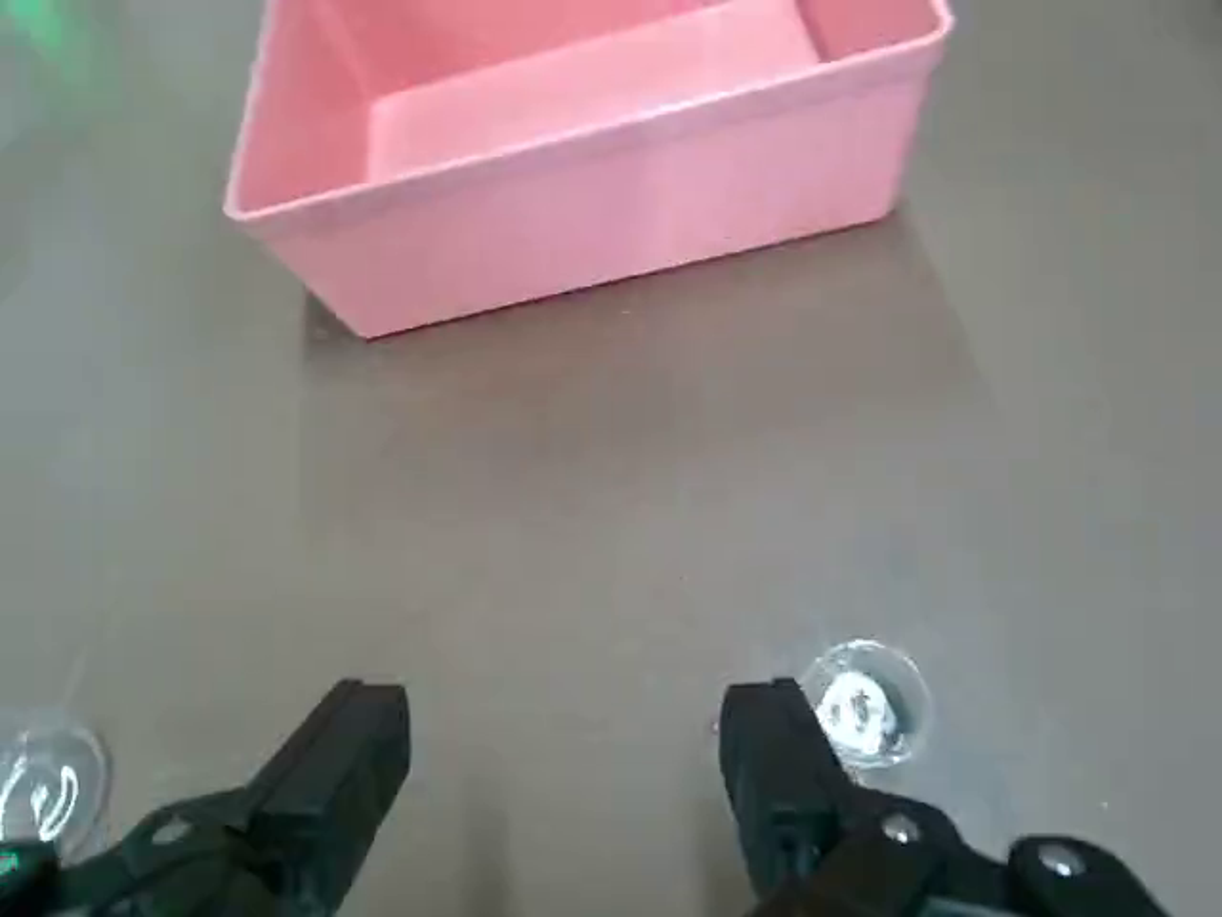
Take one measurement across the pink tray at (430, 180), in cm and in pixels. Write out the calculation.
Physical size ≈ 31.3 cm
Edges: (233, 168), (902, 168)
Size in the image = 902 - 233 = 669 px
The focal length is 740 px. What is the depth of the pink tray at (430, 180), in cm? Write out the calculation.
Distance from the camera = focal length · physical size / size in the image = 740 · 31.3 / 669 = 34.6 cm
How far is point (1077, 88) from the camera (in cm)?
40.1
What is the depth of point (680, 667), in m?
0.296
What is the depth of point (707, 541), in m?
0.319
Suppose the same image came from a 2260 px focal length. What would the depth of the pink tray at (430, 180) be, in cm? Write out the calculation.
Distance from the camera = focal length · physical size / size in the image = 2260 · 31.3 / 669 = 105.7 cm
